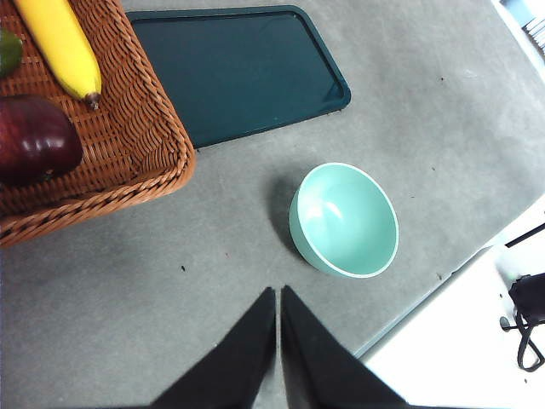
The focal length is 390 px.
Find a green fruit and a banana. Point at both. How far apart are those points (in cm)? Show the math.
Green fruit: at (9, 51), depth ≈ 29.5 cm
Banana: at (60, 43), depth ≈ 31.7 cm
Offset across the image ≈ 3.1 cm
Depth offset = 31.7 − 29.5 = 2.2 cm
Total distance = √(offset across the image² + depth offset²) = √(3.1² + 2.2²) = 3.8 cm
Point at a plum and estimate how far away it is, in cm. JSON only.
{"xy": [37, 139], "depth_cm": 26.6}
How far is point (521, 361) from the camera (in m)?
0.50
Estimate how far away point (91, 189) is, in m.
0.32
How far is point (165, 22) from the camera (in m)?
0.43
